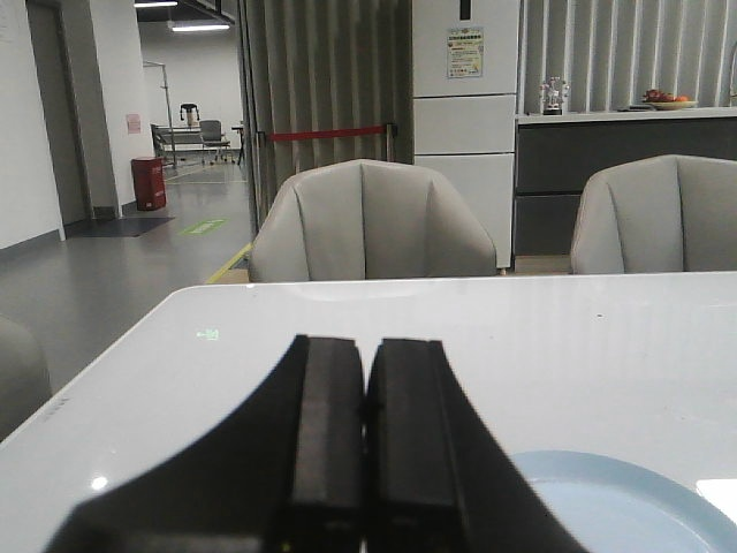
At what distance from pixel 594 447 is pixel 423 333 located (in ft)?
0.889

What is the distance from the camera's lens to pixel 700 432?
1.549 feet

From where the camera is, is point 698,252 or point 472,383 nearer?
point 472,383

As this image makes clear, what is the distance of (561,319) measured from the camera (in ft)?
2.371

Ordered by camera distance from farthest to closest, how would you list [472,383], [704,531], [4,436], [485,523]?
[4,436], [472,383], [704,531], [485,523]

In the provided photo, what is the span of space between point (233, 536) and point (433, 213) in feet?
3.624

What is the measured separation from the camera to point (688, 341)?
2.120 feet

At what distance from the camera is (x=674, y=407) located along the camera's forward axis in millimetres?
511

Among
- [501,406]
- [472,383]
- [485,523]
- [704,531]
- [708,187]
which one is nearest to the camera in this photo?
[485,523]

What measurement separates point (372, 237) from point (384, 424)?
3.638 ft

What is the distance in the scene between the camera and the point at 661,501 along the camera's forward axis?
39.3cm

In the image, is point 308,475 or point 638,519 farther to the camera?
point 638,519

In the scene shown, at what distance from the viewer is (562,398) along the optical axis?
0.535 metres

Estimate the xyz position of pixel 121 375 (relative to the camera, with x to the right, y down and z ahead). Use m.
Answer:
(-0.270, 0.135, 0.619)

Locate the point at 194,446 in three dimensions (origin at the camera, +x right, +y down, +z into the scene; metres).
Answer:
(-0.024, 0.026, 0.077)

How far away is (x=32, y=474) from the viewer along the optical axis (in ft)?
1.481

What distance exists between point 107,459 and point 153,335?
0.272 meters

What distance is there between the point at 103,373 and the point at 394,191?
2.311 feet

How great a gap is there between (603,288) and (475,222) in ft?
1.102

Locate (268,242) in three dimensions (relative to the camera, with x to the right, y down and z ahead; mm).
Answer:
(-190, -16, 1066)

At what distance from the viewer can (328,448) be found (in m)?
0.081

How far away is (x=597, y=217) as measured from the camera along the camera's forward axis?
3.400 ft

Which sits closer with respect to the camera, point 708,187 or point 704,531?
point 704,531
